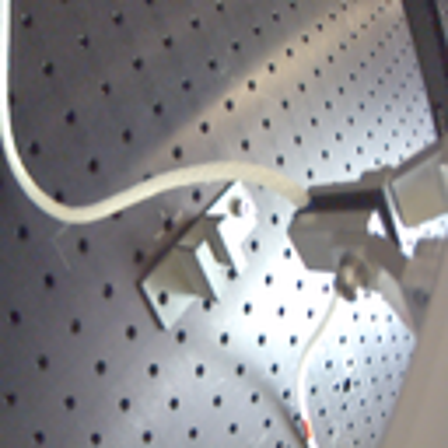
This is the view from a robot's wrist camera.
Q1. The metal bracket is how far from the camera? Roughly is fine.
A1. 21cm

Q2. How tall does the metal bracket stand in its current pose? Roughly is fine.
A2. 3cm

